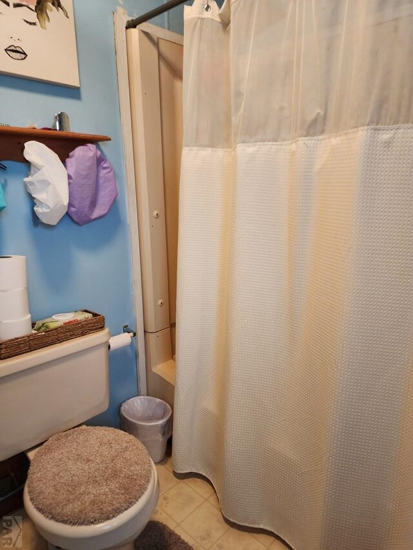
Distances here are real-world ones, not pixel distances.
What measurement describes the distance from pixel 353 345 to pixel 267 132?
0.69 meters

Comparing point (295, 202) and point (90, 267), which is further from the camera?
point (90, 267)

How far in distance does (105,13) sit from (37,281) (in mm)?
1087

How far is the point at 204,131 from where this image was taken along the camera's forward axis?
120cm

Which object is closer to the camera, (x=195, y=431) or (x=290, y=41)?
(x=290, y=41)

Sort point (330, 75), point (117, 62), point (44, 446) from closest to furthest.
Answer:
point (330, 75)
point (44, 446)
point (117, 62)

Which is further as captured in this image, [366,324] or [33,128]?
[33,128]

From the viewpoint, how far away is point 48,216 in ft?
3.99

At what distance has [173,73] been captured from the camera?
1.56 m

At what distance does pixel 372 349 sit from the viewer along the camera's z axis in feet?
3.04

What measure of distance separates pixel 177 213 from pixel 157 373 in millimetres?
816

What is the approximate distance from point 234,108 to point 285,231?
441 millimetres

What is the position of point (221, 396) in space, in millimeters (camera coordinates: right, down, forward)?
(59, 493, 1361)

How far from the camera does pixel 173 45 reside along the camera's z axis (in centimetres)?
153

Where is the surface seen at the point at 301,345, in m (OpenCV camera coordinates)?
(0.31, 0.23, 1.11)

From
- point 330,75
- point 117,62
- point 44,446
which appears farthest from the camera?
point 117,62

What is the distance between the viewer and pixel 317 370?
106 centimetres

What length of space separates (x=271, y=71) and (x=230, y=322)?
82cm

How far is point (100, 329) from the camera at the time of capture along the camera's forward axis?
1332 mm

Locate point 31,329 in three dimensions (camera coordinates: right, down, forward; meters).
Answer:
(-0.63, 0.20, 1.22)

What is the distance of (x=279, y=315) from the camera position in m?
1.14

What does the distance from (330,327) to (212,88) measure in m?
0.90

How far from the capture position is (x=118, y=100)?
142 cm
